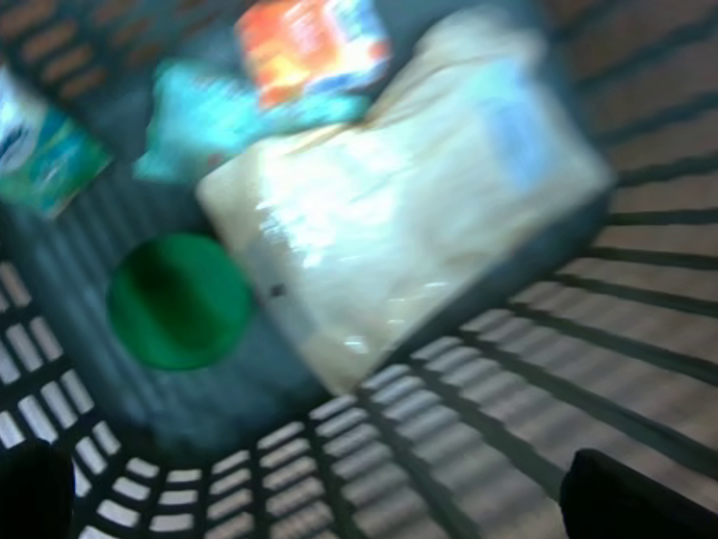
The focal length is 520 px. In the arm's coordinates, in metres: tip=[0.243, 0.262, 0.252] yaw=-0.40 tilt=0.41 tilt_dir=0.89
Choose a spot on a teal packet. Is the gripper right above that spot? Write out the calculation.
Teal packet: pixel (10, 149)
Where the gripper would land: (266, 319)
Offset right in the picture ~ -0.124 m
Offset up in the picture ~ 0.090 m
Picture right, in the arm's axes = (cos(yaw), sin(yaw)) = (cos(-0.40), sin(-0.40)) = (0.921, -0.389)
Picture up, in the arm's axes = (-sin(yaw), cos(yaw)) = (0.389, 0.921)
Move = offset right * picture right + offset up * picture up = -0.124 * (0.921, -0.389) + 0.090 * (0.389, 0.921) = (-0.079, 0.131) m
New position = tip + move = (0.243, 0.262) + (-0.079, 0.131) = (0.164, 0.393) m
Distance to move = sqrt((-0.079)**2 + 0.131**2) = 0.153 m
Lined up (within 0.02 m)? 0.153 >= 0.02, so no
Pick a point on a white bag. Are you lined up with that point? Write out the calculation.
White bag: pixel (368, 213)
Where the gripper would land: (266, 319)
Offset right in the picture ~ 0.055 m
Offset up in the picture ~ 0.065 m
Picture right, in the arm's axes = (cos(yaw), sin(yaw)) = (cos(-0.40), sin(-0.40)) = (0.921, -0.389)
Picture up, in the arm's axes = (-sin(yaw), cos(yaw)) = (0.389, 0.921)
Move = offset right * picture right + offset up * picture up = 0.055 * (0.921, -0.389) + 0.065 * (0.389, 0.921) = (0.076, 0.038) m
New position = tip + move = (0.243, 0.262) + (0.076, 0.038) = (0.319, 0.300) m
Distance to move = sqrt(0.076**2 + 0.038**2) = 0.085 m
Lined up (within 0.02 m)? 0.085 >= 0.02, so no
